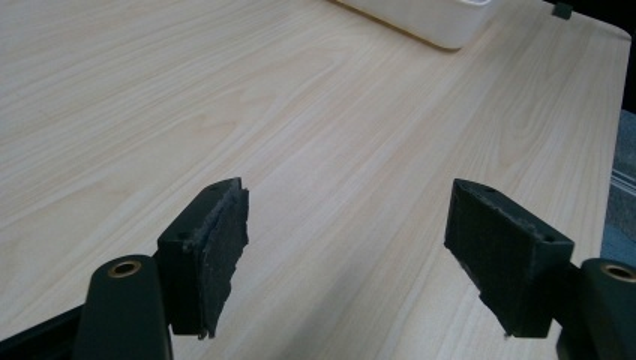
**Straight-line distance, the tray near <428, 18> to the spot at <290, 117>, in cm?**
17.5 cm

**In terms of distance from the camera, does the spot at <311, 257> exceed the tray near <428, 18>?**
no

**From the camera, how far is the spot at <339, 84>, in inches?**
10.6 in

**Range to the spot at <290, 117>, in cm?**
23.7 cm

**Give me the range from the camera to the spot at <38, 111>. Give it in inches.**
8.4 in

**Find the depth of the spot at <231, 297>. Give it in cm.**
15.6 cm

